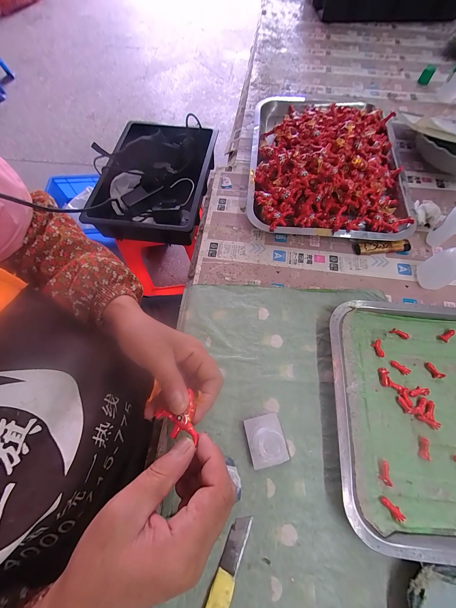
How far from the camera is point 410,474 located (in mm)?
263

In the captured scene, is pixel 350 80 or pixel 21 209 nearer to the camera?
pixel 21 209

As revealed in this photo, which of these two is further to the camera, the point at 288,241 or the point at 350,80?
the point at 350,80

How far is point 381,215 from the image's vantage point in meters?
0.379

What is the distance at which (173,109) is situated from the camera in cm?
182.7

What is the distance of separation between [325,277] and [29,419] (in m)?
0.380

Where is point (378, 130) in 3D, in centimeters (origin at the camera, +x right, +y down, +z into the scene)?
(28.6, -32.9, 45.6)

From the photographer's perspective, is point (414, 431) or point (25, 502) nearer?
point (25, 502)

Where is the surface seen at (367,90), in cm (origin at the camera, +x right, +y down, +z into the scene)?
(32.3, -49.4, 55.6)

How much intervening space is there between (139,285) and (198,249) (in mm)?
113

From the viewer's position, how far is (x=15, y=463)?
187mm

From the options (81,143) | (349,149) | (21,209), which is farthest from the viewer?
(81,143)

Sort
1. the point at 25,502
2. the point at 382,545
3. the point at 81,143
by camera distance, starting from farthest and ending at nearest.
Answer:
the point at 81,143
the point at 382,545
the point at 25,502

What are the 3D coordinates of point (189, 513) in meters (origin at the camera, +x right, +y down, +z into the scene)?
(-0.027, 0.144, 0.166)

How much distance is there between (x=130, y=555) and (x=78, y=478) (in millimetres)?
99

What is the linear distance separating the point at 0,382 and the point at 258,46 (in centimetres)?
94.6

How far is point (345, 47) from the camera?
63.3cm

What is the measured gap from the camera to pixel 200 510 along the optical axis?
16.7 cm

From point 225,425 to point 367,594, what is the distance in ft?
0.651

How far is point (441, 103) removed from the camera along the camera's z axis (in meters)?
0.516

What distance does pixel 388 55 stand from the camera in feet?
2.017

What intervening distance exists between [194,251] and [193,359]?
20.9cm

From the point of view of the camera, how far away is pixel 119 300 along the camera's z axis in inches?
11.07
